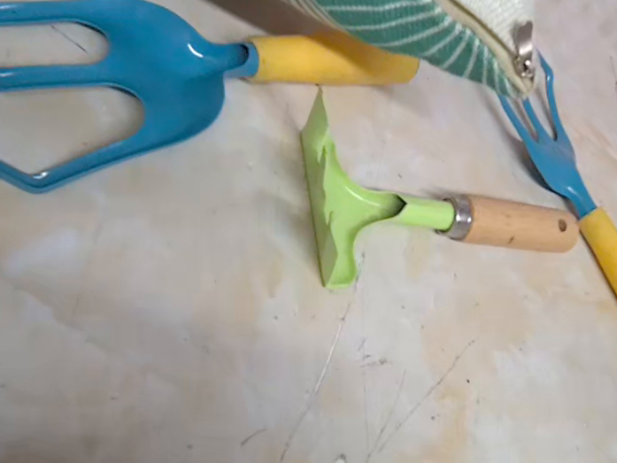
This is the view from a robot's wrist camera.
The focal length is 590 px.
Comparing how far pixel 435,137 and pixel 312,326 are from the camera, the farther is pixel 435,137.
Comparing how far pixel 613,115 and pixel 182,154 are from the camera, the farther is pixel 613,115.
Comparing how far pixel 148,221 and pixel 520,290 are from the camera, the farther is pixel 520,290.
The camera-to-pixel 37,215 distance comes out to 21.0 centimeters.
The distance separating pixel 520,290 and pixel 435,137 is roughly 9.2 centimeters.
